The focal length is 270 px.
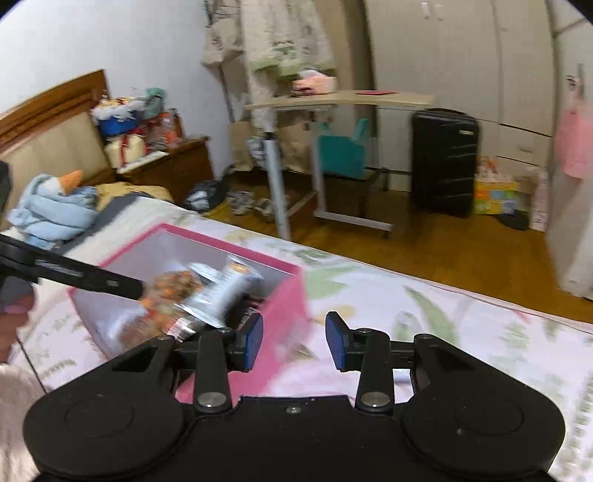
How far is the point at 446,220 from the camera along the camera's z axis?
4.188ft

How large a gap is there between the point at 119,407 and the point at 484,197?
1617 mm

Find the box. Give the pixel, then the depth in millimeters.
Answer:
(285, 308), 278 millimeters

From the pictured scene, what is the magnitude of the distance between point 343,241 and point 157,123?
1.107 metres

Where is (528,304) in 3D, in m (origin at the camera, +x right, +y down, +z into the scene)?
(0.921, 0.185, 0.775)

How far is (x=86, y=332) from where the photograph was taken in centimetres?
39.2

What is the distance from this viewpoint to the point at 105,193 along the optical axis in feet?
3.043

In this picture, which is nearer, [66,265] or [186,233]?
[66,265]

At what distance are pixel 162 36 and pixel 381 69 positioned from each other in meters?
1.260

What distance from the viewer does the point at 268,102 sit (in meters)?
0.855

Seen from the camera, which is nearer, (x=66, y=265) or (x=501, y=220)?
(x=66, y=265)

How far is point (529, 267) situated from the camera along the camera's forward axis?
91.0 centimetres

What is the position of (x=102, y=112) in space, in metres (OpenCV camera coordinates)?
(-0.849, -0.641, 0.884)

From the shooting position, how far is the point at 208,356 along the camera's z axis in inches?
3.01

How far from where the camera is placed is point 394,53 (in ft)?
3.504

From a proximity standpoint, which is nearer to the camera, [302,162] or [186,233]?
[186,233]

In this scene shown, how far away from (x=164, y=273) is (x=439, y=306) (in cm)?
45.2

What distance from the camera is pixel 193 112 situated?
4.810ft

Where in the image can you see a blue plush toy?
(56, 208)
